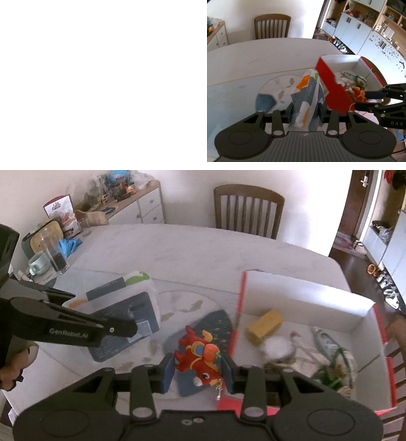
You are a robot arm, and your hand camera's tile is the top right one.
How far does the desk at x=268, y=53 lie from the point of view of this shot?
approximately 424 millimeters
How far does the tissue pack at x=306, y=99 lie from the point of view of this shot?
approximately 109 millimeters
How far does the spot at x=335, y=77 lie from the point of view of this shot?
approximately 281 millimeters
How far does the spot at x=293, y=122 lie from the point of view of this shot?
approximately 92 millimeters
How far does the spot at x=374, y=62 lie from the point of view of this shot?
approximately 1552 millimeters
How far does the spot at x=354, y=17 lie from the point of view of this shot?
approximately 1626 millimeters
